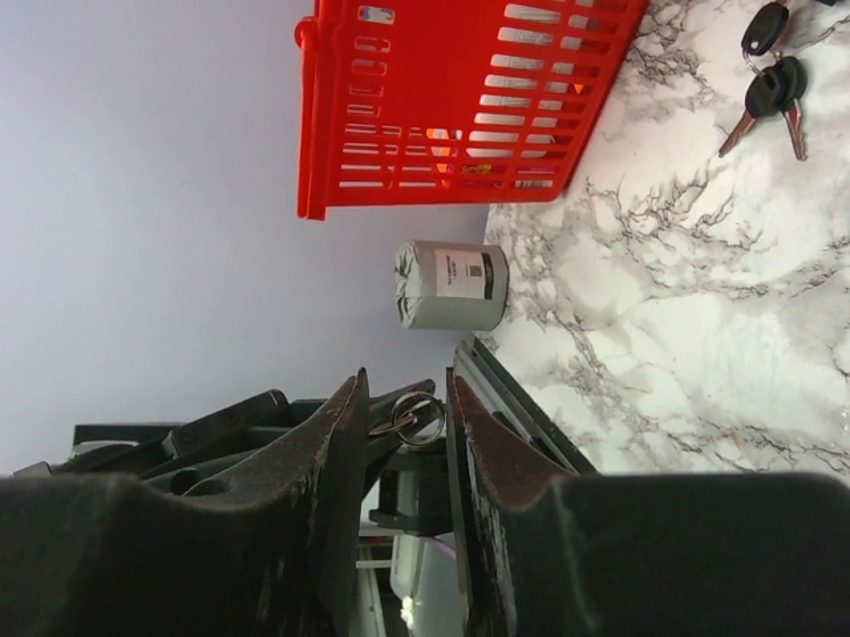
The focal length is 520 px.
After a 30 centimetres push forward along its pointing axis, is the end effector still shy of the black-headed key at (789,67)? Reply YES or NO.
NO
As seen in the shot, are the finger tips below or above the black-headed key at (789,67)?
below
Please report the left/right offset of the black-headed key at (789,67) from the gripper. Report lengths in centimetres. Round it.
19 centimetres to the right
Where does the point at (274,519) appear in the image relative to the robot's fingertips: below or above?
below
